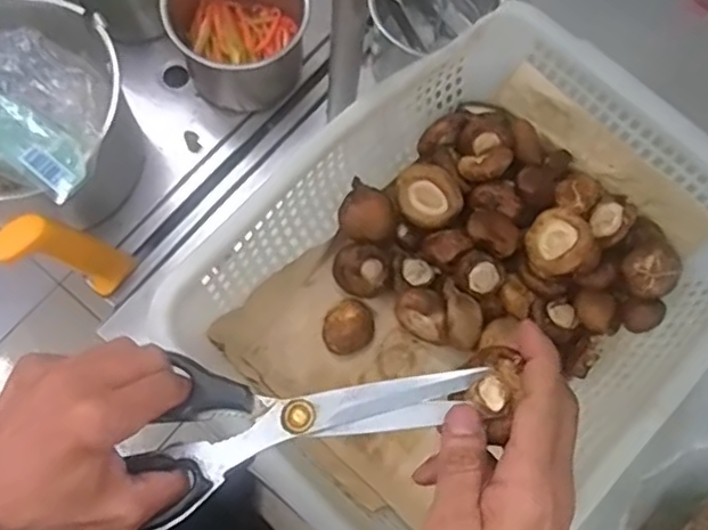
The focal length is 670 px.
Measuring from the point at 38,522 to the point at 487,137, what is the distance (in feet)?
1.409

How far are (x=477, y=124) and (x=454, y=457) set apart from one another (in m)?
0.334

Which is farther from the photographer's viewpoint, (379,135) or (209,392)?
(379,135)

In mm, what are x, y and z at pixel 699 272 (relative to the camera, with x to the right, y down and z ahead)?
(276, 7, 537)

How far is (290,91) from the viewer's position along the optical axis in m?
0.661

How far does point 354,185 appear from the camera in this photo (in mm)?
559

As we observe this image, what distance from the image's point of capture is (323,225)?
21.98 inches

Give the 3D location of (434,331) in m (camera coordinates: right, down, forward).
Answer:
(0.064, 0.053, 0.532)

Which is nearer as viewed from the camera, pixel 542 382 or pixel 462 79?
pixel 542 382

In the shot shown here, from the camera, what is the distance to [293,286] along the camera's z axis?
56.0 centimetres

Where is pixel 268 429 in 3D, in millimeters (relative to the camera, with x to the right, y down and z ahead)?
(-45, 86, 348)

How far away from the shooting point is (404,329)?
556 mm

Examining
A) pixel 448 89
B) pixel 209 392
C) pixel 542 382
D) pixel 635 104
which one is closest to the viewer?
pixel 542 382

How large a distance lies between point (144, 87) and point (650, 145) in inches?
18.08

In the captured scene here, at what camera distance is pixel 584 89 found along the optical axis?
542mm

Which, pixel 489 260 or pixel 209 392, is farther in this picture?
pixel 489 260

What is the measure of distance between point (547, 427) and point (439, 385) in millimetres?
60

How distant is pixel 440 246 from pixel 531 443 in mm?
261

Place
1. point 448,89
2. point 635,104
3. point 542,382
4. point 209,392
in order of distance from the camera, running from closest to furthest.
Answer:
point 542,382
point 209,392
point 635,104
point 448,89

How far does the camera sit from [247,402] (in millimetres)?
357

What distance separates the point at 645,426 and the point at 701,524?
10.9 cm

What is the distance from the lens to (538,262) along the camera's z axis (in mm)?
528

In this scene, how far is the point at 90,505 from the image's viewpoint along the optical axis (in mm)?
314
